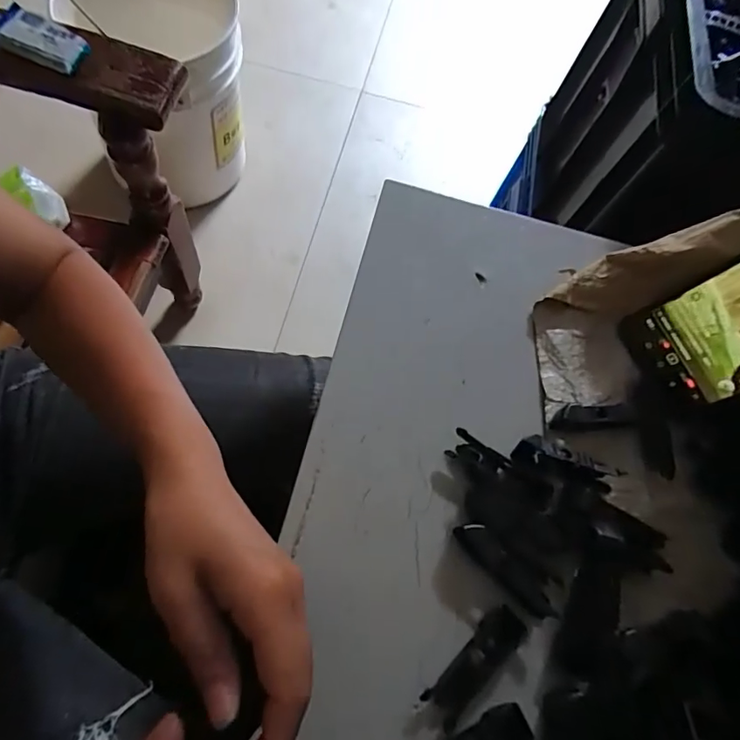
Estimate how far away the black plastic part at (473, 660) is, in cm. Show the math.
Edges: (515, 613), (438, 708)
Real size ≈ 6.7 cm
Size in pixels = √((515 - 438)² + (708 - 613)²) = 122 px
Focal length ≈ 500 px
Distance from the camera = focal length · real size / size in pixels = 500 · 6.7 / 122 = 27.5 cm
